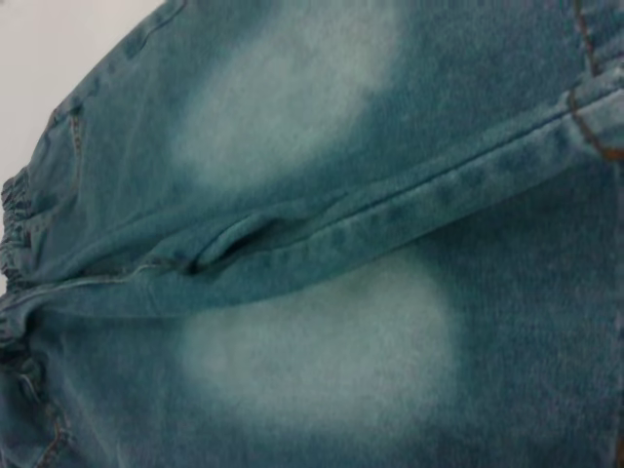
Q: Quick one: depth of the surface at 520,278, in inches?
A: 8.6
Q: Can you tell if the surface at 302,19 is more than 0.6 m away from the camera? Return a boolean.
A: false
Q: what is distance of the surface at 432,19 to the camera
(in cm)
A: 26.4
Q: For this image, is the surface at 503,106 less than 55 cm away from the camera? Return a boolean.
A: true
